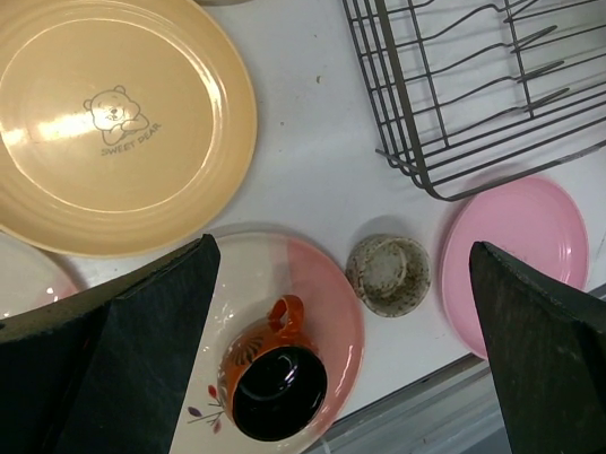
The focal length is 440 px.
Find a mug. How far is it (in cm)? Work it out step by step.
Pixel: (273, 373)
Endpoints: (242, 334), (315, 413)
Span in pixels = √((315 − 242)² + (413 − 334)²) = 108 px
Real span ≈ 8.3 cm
Depth = focal length × real span / span in pixels = 440 × 8.3 / 108 = 33.8 cm
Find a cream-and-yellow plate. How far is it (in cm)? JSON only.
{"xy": [129, 105], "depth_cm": 32.5}
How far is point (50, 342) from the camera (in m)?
0.070
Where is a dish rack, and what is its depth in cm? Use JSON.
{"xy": [503, 68], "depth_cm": 46.1}
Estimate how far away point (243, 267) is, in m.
0.367
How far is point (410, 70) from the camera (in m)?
0.418
